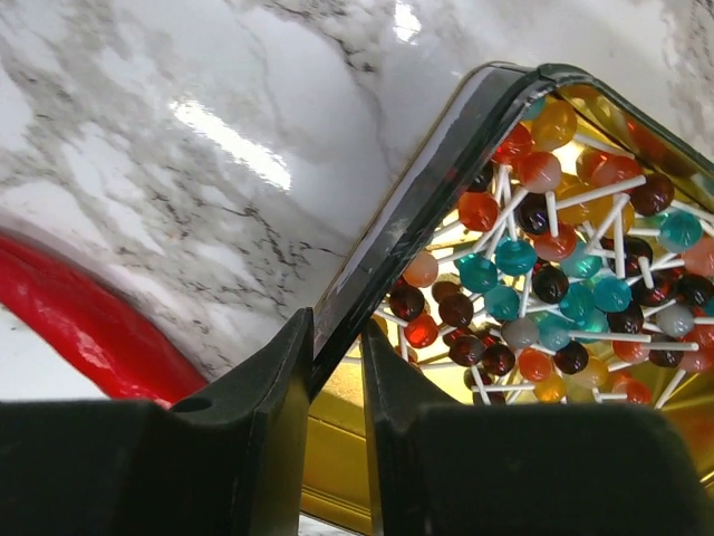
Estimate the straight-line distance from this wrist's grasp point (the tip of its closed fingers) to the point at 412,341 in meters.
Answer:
0.038

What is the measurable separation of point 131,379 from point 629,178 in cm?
19.4

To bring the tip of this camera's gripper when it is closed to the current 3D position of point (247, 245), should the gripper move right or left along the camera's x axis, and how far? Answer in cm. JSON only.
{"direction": "left", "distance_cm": 3.8}

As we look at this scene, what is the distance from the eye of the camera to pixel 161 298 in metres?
0.183

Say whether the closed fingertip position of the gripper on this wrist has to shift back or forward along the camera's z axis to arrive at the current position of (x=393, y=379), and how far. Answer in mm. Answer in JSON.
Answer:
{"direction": "back", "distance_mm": 57}

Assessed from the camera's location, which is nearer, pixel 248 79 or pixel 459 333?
pixel 248 79

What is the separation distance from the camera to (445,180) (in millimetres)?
109

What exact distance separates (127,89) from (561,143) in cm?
14.4

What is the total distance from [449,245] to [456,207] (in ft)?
0.050

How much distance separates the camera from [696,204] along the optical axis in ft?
0.502

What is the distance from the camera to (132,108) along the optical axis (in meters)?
0.147

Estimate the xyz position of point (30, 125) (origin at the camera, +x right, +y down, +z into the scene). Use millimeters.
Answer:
(-114, -51, 149)

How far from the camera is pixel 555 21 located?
138 mm

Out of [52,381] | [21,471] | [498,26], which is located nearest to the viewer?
[21,471]

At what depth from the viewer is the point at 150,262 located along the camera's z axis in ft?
0.573

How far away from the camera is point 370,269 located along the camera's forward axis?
0.400 ft

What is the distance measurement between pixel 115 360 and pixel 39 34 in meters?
0.113

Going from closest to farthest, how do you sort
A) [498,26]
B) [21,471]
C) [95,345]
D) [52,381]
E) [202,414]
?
[21,471] < [202,414] < [498,26] < [95,345] < [52,381]

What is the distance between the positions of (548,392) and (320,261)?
11.4cm

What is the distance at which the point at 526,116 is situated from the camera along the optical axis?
0.138 m

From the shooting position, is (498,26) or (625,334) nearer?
(498,26)

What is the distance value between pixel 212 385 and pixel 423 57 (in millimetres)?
119

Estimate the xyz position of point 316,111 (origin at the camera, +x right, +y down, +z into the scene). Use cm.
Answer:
(-1.5, -5.5, 14.9)

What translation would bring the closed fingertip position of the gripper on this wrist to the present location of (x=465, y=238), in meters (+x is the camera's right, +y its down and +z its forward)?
(0.046, -0.032, 0.013)

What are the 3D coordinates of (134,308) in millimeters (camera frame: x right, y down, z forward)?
(-96, 15, 185)

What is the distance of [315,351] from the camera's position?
0.367ft
